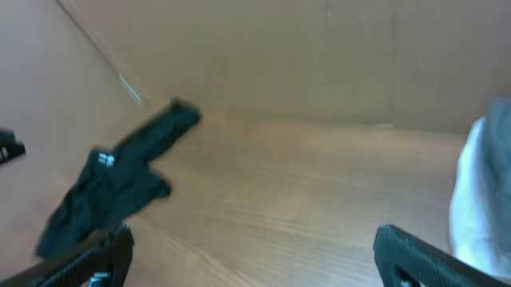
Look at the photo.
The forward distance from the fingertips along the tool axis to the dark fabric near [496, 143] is 25.0 cm.
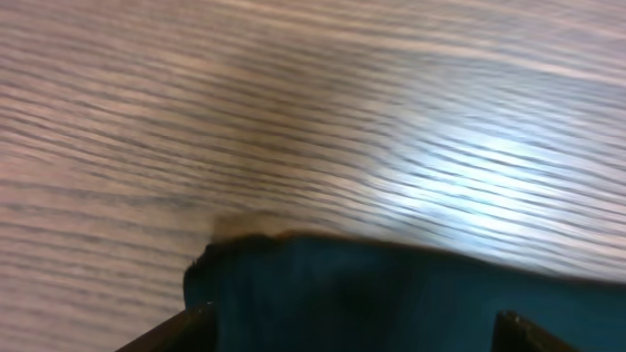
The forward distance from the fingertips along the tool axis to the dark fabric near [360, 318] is 4.7 cm.
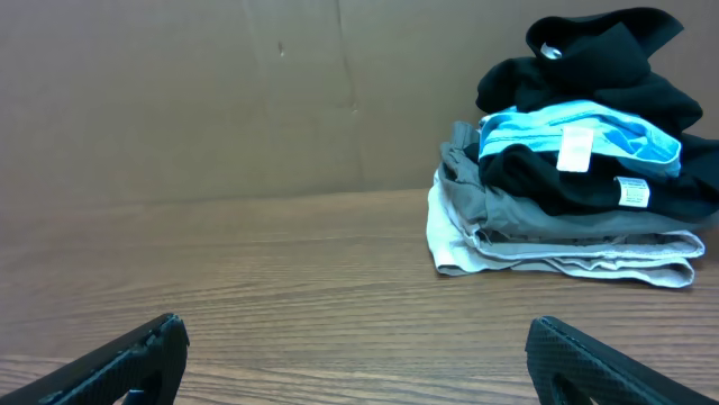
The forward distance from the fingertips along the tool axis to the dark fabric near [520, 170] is 28.1 cm.
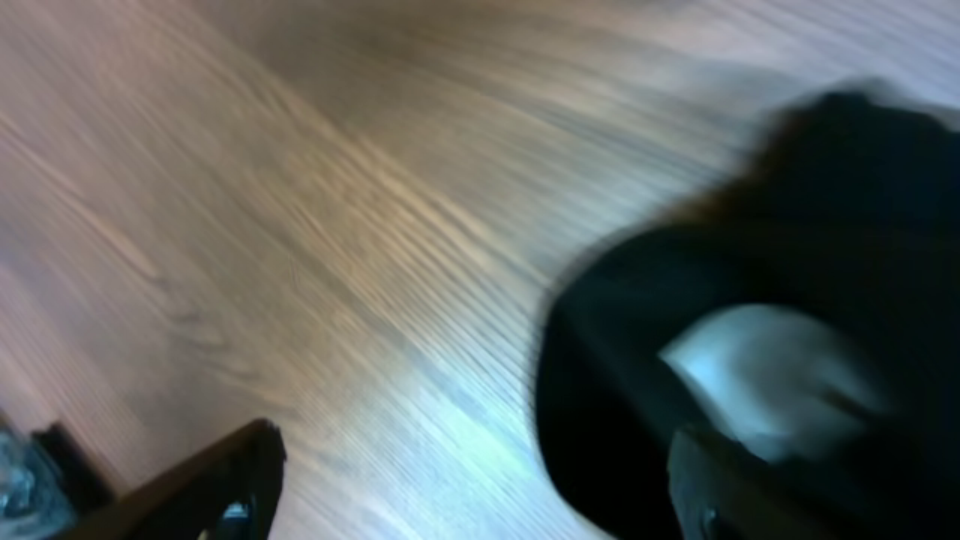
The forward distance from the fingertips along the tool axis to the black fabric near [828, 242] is 8.5 cm.
